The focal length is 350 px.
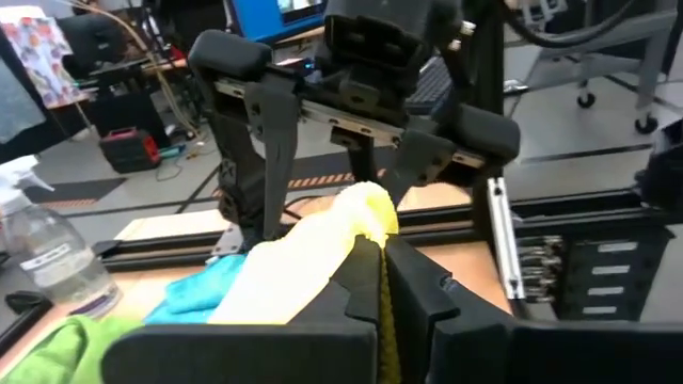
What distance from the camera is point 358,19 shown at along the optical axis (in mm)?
155

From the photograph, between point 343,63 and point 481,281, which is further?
point 481,281

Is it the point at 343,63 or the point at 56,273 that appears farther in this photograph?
the point at 56,273

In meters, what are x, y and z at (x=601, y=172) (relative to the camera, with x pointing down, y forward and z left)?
(-0.134, 2.005, -1.508)

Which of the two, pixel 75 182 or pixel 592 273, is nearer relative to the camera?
pixel 592 273

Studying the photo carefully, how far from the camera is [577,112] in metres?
2.649

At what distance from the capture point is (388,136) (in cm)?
20.9

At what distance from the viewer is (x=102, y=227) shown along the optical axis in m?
2.649

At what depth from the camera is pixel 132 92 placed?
3.607m

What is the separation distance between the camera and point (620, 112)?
2501 millimetres

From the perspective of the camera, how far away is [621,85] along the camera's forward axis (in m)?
2.867

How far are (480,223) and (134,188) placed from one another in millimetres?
3453

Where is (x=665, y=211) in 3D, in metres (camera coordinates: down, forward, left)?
(0.022, 0.450, -0.423)

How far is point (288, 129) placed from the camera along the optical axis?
19.8cm

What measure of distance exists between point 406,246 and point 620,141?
2763mm

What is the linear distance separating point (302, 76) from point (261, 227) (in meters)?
0.393

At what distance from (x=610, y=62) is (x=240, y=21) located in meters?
2.628
